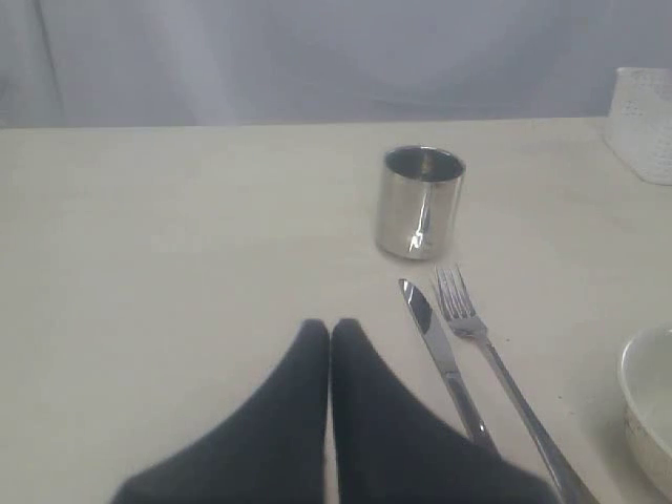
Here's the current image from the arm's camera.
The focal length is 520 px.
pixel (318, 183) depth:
0.562 m
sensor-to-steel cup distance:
0.412 m
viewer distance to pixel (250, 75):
0.780 m
